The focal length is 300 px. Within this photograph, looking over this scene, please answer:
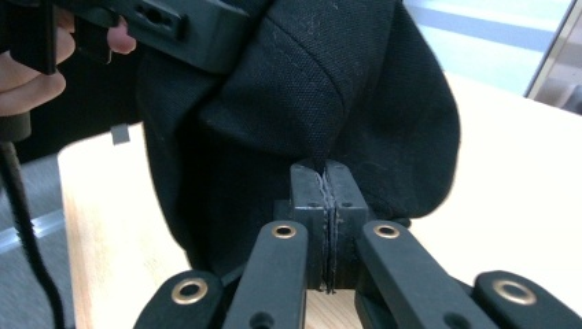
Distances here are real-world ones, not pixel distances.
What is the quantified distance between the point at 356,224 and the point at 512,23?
1.390 m

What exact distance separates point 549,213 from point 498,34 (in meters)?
1.161

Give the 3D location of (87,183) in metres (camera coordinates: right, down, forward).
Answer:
(-0.220, 0.020, 0.321)

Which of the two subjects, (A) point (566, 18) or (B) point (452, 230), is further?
(A) point (566, 18)

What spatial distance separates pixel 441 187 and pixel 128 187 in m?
0.296

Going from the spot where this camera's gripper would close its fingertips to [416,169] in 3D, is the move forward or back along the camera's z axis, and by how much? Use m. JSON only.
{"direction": "forward", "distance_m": 0.042}

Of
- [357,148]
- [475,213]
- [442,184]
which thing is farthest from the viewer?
[475,213]

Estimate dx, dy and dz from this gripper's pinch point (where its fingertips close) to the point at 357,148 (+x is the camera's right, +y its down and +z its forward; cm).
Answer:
(2.2, -1.4, 2.5)

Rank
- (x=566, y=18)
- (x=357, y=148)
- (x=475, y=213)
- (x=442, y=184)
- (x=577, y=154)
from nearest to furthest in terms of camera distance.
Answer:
(x=357, y=148) < (x=442, y=184) < (x=475, y=213) < (x=577, y=154) < (x=566, y=18)

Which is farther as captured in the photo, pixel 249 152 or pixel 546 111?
pixel 546 111

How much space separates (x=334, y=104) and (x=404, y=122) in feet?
0.204

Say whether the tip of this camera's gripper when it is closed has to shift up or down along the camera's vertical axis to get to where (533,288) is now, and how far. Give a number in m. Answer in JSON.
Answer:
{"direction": "down", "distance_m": 0.017}

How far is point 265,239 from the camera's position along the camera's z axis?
0.066m

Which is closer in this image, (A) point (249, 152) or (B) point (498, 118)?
(A) point (249, 152)

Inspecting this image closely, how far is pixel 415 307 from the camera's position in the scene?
4.9 centimetres

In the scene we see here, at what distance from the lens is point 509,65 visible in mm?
1145

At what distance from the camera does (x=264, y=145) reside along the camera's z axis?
0.346 ft

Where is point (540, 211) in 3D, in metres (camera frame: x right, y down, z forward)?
(0.229, 0.044, 0.271)

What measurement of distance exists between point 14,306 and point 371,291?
4.139 ft

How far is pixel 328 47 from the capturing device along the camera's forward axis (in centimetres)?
9.0

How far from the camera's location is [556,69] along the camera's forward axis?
109.1cm

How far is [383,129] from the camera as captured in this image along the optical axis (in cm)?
14.1

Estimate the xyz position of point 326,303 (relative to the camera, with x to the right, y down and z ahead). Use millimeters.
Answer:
(25, 99, 210)

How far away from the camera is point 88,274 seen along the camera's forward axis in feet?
0.764

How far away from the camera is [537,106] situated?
43.1cm

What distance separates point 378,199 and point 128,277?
203mm

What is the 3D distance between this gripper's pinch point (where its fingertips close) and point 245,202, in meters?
0.035
